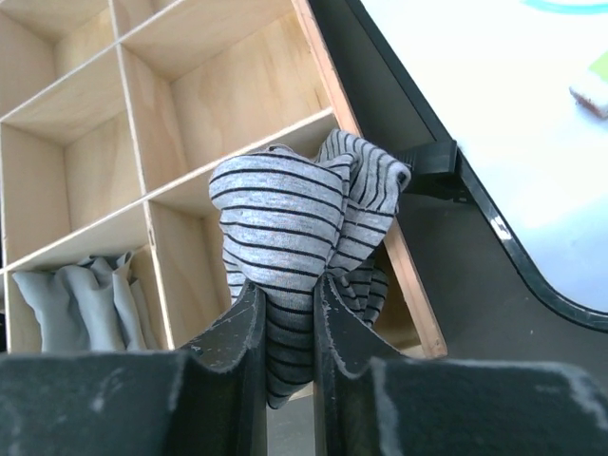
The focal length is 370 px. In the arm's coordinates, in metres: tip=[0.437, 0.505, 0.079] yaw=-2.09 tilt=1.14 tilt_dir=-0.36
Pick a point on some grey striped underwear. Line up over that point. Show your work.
Grey striped underwear: pixel (300, 218)
Spot straight below the gripper: (294, 281)
Offset right in the picture ≈ 0.013 m
Offset up in the picture ≈ 0.016 m
Picture right, in the arm's axes = (cos(yaw), sin(yaw)) = (cos(-2.09), sin(-2.09)) = (-0.496, -0.868)
Picture up, in the arm's axes = (-sin(yaw), cos(yaw)) = (0.868, -0.496)
Move = offset right · picture right + offset up · picture up = 0.013 · (-0.496, -0.868) + 0.016 · (0.868, -0.496) = (0.007, -0.019) m
Target = tip + move = (0.437, 0.505) + (0.007, -0.019) = (0.444, 0.486) m
Distance to move = √(0.007² + (-0.019)²) = 0.02025 m
Lined up to begin with (within 0.02 m)? 0.02025 ≥ 0.02, so no
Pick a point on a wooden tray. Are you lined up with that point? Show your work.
Wooden tray: pixel (129, 95)
Spot straight below the gripper: (294, 281)
Offset right in the picture ≈ -0.107 m
Offset up in the picture ≈ 0.112 m
Picture right, in the arm's axes = (cos(yaw), sin(yaw)) = (cos(-2.09), sin(-2.09)) = (-0.496, -0.868)
Picture up, in the arm's axes = (-sin(yaw), cos(yaw)) = (0.868, -0.496)
Move = offset right · picture right + offset up · picture up = -0.107 · (-0.496, -0.868) + 0.112 · (0.868, -0.496) = (0.150, 0.037) m
Target = tip + move = (0.437, 0.505) + (0.150, 0.037) = (0.587, 0.542) m
Distance to move = √(0.150² + 0.037²) = 0.154 m
Lined up (within 0.02 m)? 0.154 ≥ 0.02, so no
